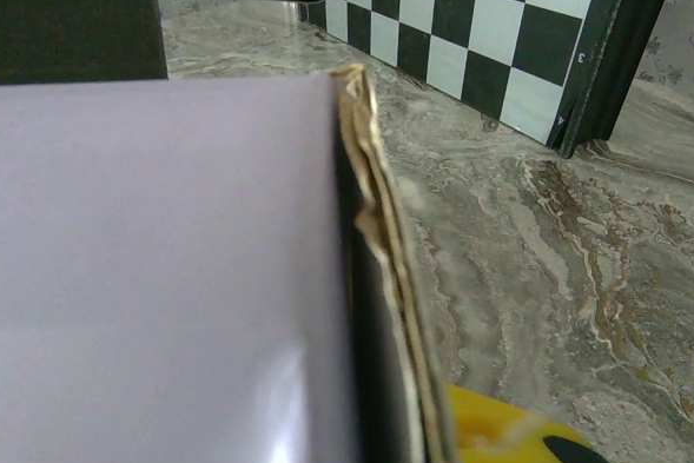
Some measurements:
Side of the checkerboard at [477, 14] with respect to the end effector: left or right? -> Pretty sure it's right.
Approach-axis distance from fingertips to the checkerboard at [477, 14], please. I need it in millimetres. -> That'd be 269 millimetres.
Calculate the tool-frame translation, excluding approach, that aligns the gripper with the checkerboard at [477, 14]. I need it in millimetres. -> Move the gripper 101 millimetres right and 63 millimetres up.
